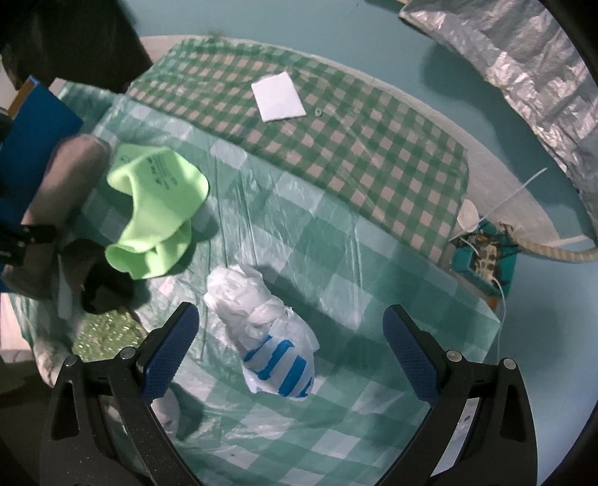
In this picture, how far from the camera is pixel (x=445, y=233) in cm? Tell me briefly.
Pixel (x=445, y=233) appears at a camera distance of 47.4 cm.

In this picture, how far from the camera is pixel (x=245, y=333) in cm? Tell me briefly.
From the lens, pixel (x=245, y=333) is about 11.5 cm away.

Can you tell me which is farther away, pixel (x=204, y=92) or pixel (x=310, y=350)? Tell me briefly.
Of pixel (x=204, y=92) and pixel (x=310, y=350), the camera is farther from pixel (x=204, y=92).

Find the distance between pixel (x=227, y=84) and the camera. [cm] Tell me briefly.
Along the camera's viewing axis, pixel (x=227, y=84) is 57.3 cm out.

Please report the distance between the lens and pixel (x=239, y=208). [cm] Tell me briefly.
In camera coordinates, pixel (x=239, y=208) has a depth of 16.8 cm.

what is distance of pixel (x=190, y=68) to the camera
[cm] Tell me briefly.
Pixel (x=190, y=68) has a depth from the camera of 58.6 cm.

